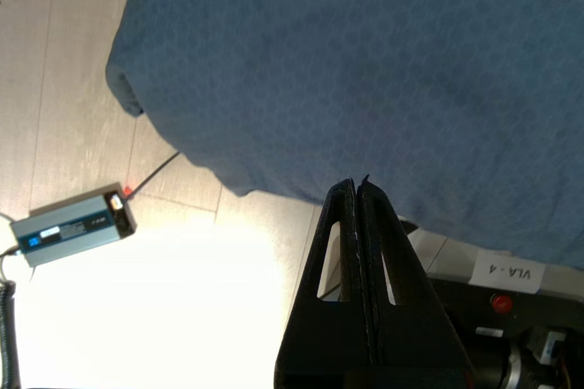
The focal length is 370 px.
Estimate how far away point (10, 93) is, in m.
0.708
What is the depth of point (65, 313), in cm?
79.5
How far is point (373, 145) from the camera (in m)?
0.199
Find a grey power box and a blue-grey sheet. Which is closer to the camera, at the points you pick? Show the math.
Grey power box: pixel (90, 223), depth ≈ 73.0 cm
Blue-grey sheet: pixel (459, 99), depth ≈ 17.4 cm
Compare the depths: 17.4 < 73.0
Closer: blue-grey sheet
